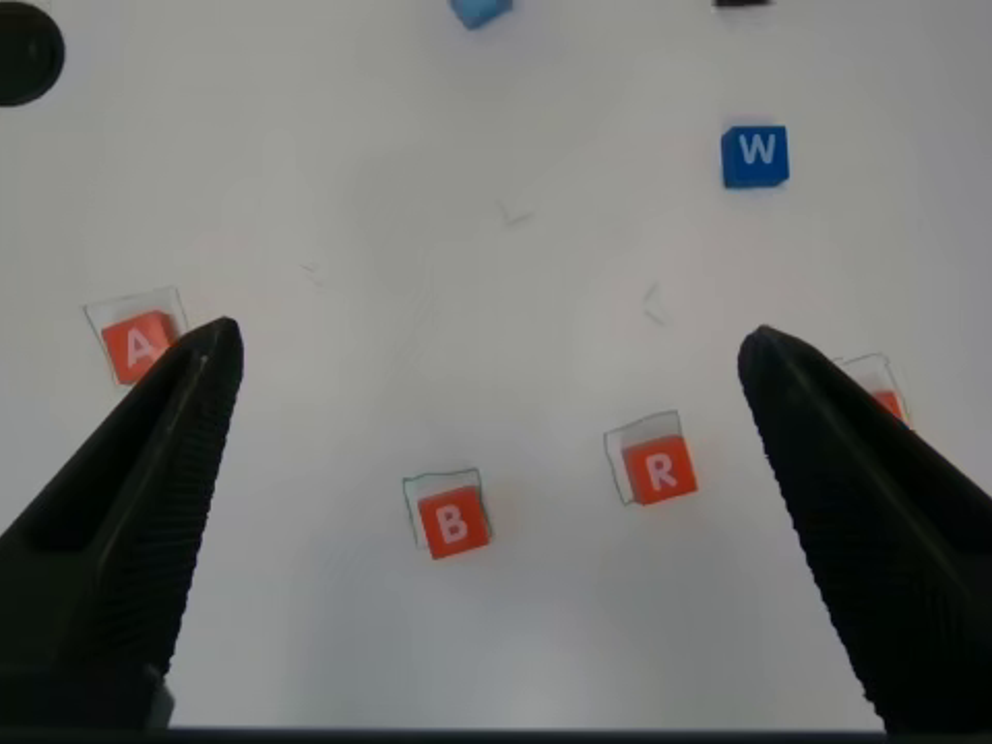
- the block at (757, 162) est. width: 3.5 centimetres
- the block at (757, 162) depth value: 35.2 centimetres
